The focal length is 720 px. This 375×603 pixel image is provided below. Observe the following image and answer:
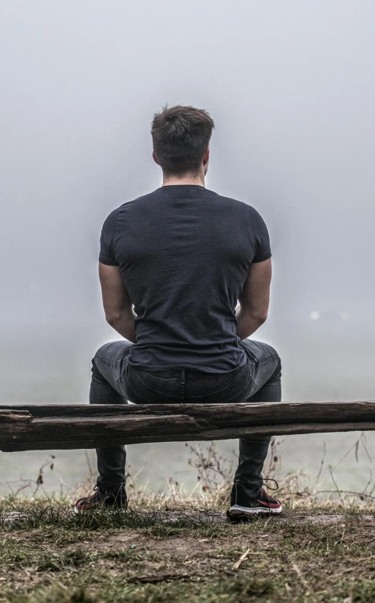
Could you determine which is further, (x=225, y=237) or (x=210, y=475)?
(x=210, y=475)

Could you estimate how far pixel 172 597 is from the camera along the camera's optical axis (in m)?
2.19

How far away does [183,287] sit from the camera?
3.38m

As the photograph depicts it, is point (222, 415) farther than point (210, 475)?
No

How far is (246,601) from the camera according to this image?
214 cm

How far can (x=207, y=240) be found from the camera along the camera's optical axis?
3395mm

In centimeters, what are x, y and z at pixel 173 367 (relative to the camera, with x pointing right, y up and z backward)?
(-7, -31, -337)

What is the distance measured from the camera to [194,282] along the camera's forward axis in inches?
133

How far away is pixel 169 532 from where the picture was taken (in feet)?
10.5

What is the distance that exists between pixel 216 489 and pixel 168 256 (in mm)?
2566

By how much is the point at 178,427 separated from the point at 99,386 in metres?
0.72

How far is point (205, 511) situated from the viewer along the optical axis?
170 inches

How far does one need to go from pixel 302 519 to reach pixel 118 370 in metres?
1.36

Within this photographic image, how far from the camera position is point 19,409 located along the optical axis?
333cm

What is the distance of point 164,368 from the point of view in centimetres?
338

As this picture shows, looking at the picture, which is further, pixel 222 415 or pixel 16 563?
pixel 222 415

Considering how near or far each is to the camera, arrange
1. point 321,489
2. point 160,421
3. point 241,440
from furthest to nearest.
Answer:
point 321,489
point 241,440
point 160,421

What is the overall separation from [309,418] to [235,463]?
6.13 feet

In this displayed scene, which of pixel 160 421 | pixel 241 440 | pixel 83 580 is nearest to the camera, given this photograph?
pixel 83 580

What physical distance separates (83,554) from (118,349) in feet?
3.98

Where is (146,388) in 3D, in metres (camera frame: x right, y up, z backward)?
(-0.20, -0.42, -3.45)

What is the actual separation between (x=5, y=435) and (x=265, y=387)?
4.56ft

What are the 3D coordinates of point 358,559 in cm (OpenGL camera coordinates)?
(62, -94, -264)
